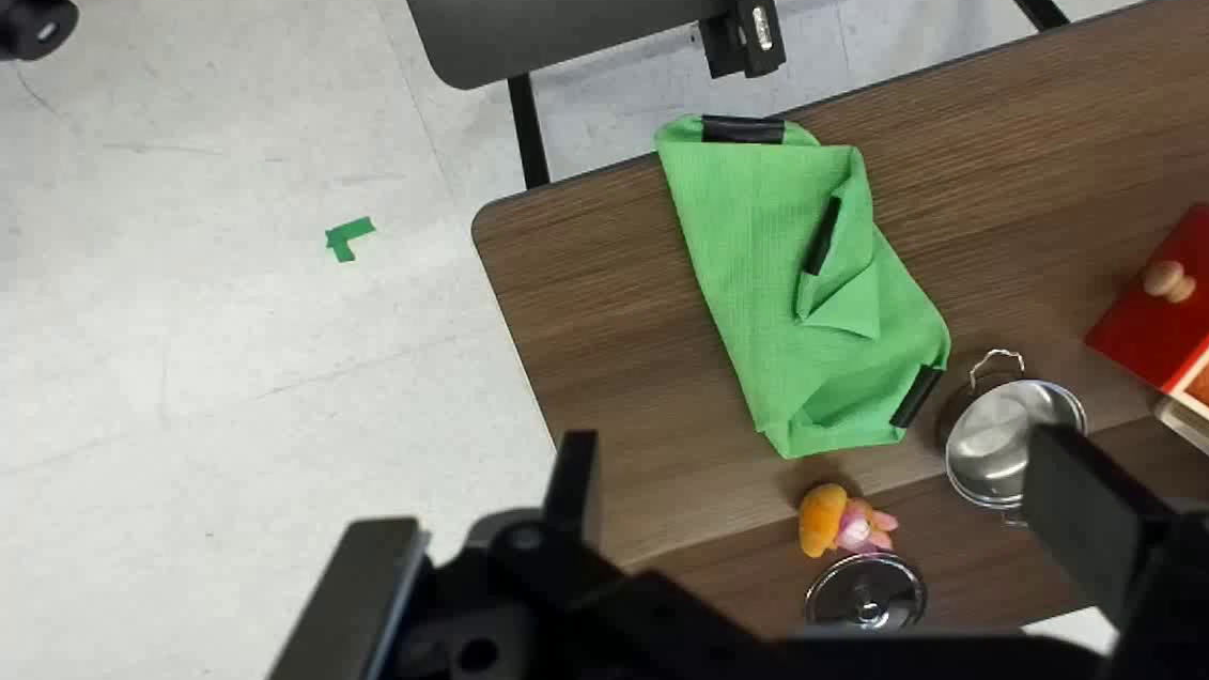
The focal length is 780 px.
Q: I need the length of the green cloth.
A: 21.4 centimetres.
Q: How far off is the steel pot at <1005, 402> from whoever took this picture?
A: 55.3 centimetres.
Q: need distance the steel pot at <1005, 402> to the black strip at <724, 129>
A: 27.7 centimetres.
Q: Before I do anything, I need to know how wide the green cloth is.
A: 11.7 centimetres.
